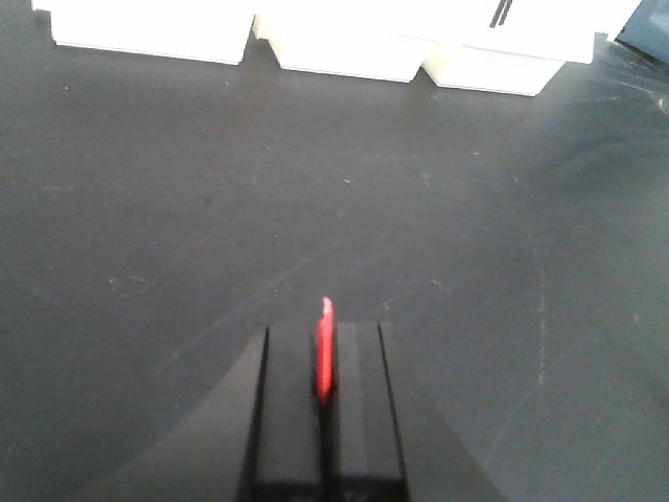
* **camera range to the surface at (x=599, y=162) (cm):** 47.6
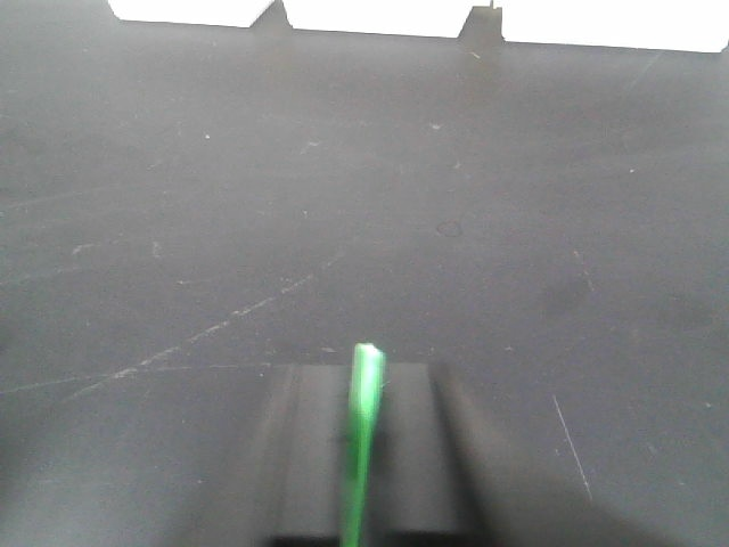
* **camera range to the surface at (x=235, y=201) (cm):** 28.5
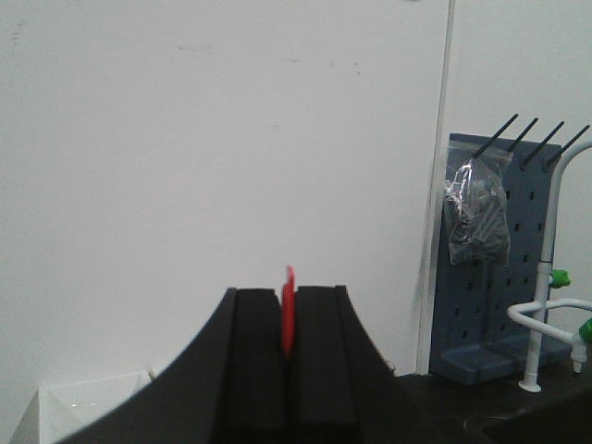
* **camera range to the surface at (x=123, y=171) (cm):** 72.2
